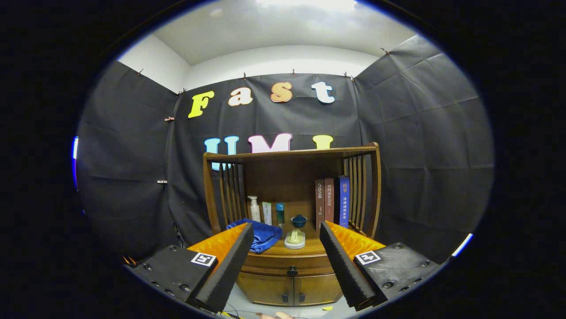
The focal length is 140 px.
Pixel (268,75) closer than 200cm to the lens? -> Yes.
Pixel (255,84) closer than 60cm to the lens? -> No.
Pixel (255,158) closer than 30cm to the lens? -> No.
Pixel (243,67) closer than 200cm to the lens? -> Yes.
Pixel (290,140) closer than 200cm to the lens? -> Yes.
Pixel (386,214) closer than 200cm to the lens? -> Yes.
